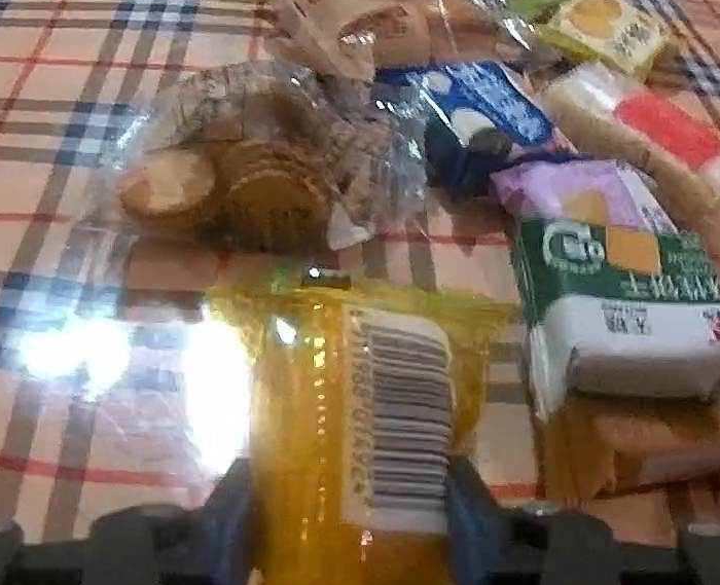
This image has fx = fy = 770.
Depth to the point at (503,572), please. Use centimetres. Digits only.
9.4
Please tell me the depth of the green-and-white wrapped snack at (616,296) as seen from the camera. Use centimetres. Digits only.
18.8
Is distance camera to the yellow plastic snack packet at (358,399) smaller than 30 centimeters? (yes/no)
Yes
